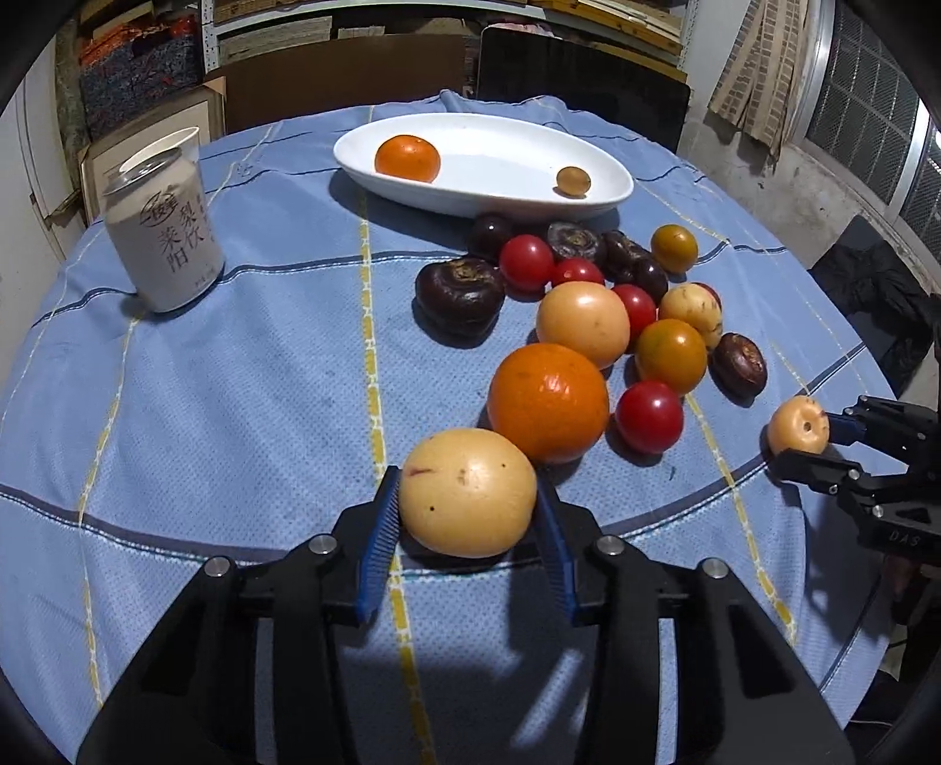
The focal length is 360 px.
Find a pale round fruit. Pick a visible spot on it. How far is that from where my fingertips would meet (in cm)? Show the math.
Where the fingertips would meet: pixel (464, 482), depth ≈ 13.1 cm
Pale round fruit: pixel (469, 484), depth ≈ 9.5 cm
Forward = object depth − fingertip depth = 9.5 − 13.1 = -3.6 cm
Right of the fingertips ≈ 0.1 cm
Down from the fingertips ≈ -0.9 cm
Total distance = √(forward² + right² + down²) = √((-3.6)² + 0.1² + (-0.9)²) = 3.7 cm
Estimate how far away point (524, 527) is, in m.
0.102
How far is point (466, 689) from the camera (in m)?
0.087
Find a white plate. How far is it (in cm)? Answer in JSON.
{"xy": [498, 163], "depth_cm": 29.9}
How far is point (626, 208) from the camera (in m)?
0.290
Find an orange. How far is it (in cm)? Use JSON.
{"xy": [547, 402], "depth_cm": 11.1}
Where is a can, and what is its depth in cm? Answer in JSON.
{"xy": [168, 248], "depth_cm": 13.5}
